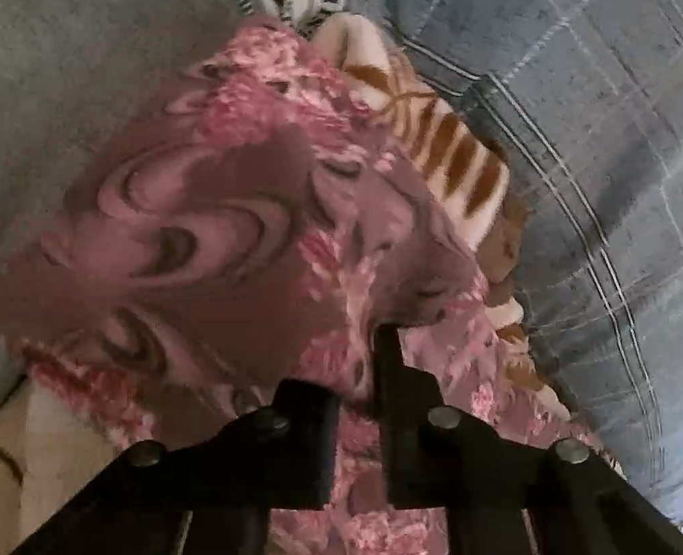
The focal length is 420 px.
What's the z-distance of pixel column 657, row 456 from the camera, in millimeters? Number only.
419
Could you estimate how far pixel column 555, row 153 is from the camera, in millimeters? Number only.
203
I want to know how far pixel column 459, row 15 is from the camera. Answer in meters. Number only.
0.162
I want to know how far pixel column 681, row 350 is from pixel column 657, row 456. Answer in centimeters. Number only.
23.2
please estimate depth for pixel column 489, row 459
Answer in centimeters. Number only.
6.9
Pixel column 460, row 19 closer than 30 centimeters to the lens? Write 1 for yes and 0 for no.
1
